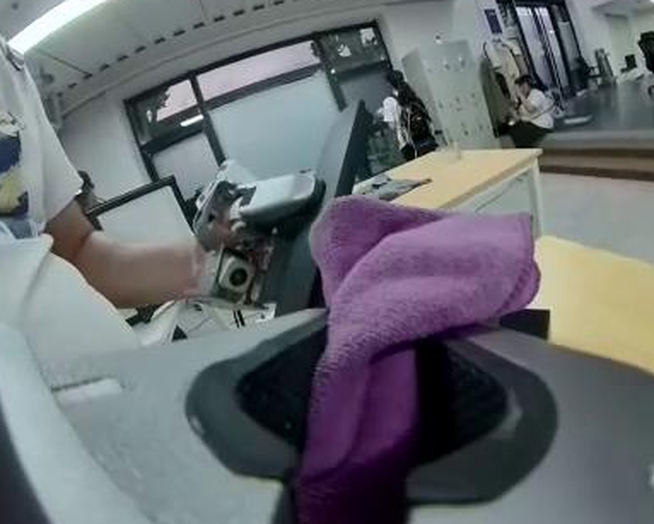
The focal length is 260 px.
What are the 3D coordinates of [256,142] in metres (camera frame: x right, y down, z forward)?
(-0.914, -1.430, 2.982)

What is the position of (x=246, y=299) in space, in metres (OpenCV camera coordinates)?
(-0.077, 0.037, 0.257)

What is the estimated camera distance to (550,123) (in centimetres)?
219.8

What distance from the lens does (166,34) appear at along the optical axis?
190.9cm

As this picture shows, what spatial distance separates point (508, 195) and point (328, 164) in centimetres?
266.9

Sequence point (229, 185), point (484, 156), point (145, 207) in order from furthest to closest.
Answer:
point (484, 156)
point (145, 207)
point (229, 185)

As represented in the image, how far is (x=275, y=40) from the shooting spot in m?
2.465

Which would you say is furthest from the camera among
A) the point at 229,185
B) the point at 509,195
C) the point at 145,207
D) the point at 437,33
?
the point at 437,33

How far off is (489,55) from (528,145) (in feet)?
5.172

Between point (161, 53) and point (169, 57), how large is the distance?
0.105 m

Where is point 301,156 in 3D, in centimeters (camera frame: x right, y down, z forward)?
(-35.9, -132.6, 313.6)

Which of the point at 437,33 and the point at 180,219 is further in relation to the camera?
the point at 437,33

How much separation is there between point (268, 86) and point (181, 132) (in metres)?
1.225

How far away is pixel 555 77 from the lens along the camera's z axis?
3.017 m

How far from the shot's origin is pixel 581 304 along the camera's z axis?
0.328 m

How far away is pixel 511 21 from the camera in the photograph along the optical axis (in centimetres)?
254.0

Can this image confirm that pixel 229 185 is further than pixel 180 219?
No

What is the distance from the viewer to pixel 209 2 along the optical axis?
64.82 inches

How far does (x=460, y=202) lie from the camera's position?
923 mm

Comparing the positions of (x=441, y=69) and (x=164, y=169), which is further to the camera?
(x=164, y=169)

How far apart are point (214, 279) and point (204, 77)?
138.23 inches

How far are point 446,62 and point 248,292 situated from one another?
346.7 centimetres

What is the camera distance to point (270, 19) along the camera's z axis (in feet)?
6.978
